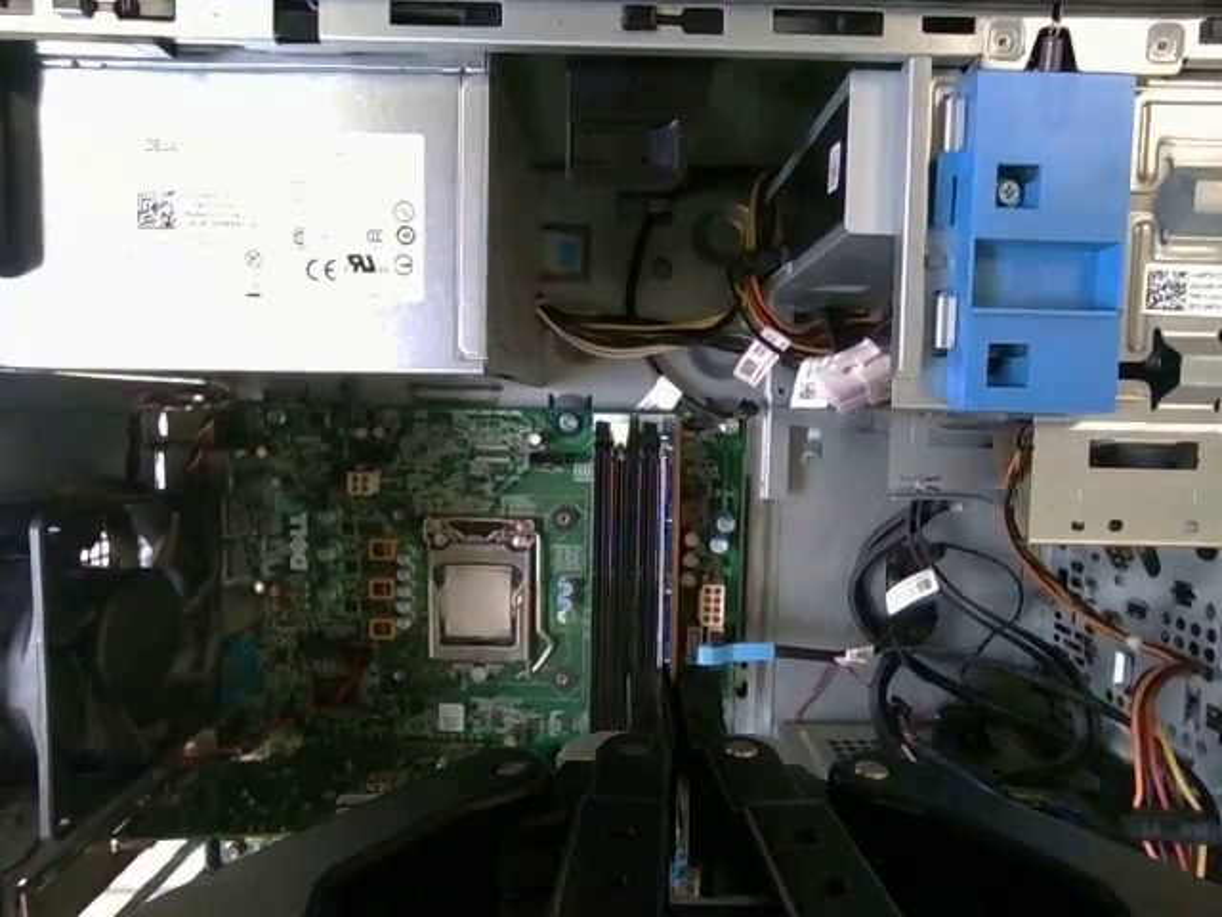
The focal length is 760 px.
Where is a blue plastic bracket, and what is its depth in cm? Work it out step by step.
Pixel: (1024, 230)
Opposite edges: (1019, 412), (1037, 73)
Apparent size = √((1037 - 1019)² + (412 - 73)²) = 339 px
Physical size ≈ 8.1 cm
Depth = focal length · physical size / apparent size = 760 · 8.1 / 339 = 18.2 cm
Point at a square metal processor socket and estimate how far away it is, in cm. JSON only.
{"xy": [478, 608], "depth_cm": 34.2}
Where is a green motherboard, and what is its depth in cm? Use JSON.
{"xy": [306, 554], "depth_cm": 34.6}
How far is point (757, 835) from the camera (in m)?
0.089
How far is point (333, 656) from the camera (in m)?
0.350
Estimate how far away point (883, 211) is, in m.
0.191
